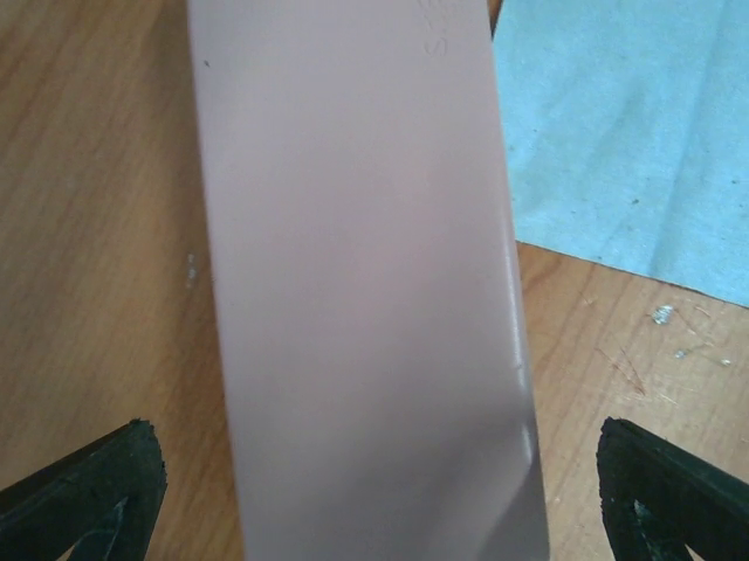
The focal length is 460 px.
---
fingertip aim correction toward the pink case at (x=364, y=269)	left 0 cm; up 3 cm
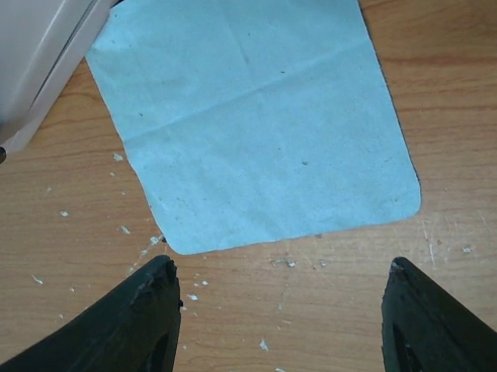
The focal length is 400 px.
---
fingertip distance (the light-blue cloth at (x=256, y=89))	10 cm
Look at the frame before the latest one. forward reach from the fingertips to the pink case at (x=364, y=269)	2 cm
